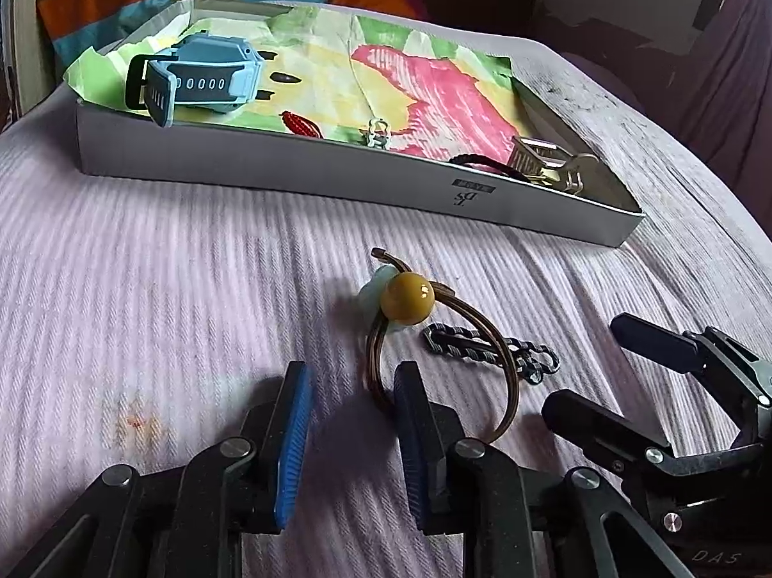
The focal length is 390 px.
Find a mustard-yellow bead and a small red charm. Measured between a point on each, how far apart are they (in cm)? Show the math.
Mustard-yellow bead: at (406, 296), depth ~ 12.5 cm
Small red charm: at (302, 124), depth ~ 19.7 cm
Offset across the image ~ 9.7 cm
Depth offset = 19.7 - 12.5 = 7.2 cm
Straight-line distance = sqrt(offset across the image**2 + depth offset**2) = sqrt(9.7**2 + 7.2**2) = 12.1 cm
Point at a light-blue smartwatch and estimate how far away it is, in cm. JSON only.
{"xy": [200, 82], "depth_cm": 15.0}
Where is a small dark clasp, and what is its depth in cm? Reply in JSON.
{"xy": [487, 354], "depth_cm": 13.9}
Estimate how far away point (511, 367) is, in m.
0.135
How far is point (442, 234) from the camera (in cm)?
18.4
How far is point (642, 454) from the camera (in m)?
0.088
